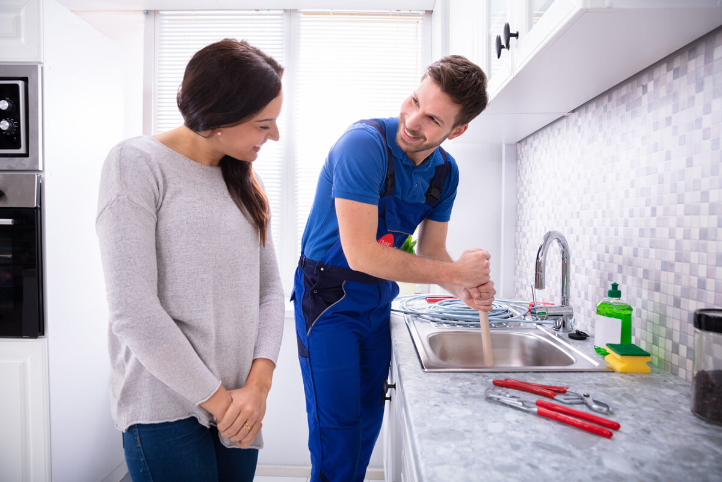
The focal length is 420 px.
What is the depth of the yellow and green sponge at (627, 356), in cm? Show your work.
Opposite edges: (604, 357), (651, 358)
Real size across the view ≈ 10.3 cm
Size in the image = √((651 - 604)² + (358 - 357)²) = 47 px
Distance from the camera = focal length × real size / size in the image = 420 × 10.3 / 47 = 92.0 cm
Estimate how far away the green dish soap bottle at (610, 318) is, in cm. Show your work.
Opposite edges: (608, 290), (606, 354)
Real size across the view ≈ 16.0 cm
Size in the image = √((608 - 606)² + (354 - 290)²) = 64 px
Distance from the camera = focal length × real size / size in the image = 420 × 16.0 / 64 = 105.0 cm
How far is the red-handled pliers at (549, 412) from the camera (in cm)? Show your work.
Opposite edges: (486, 392), (613, 433)
Real size across the view ≈ 22.7 cm
Size in the image = √((613 - 486)² + (433 - 392)²) = 133 px
Distance from the camera = focal length × real size / size in the image = 420 × 22.7 / 133 = 71.7 cm
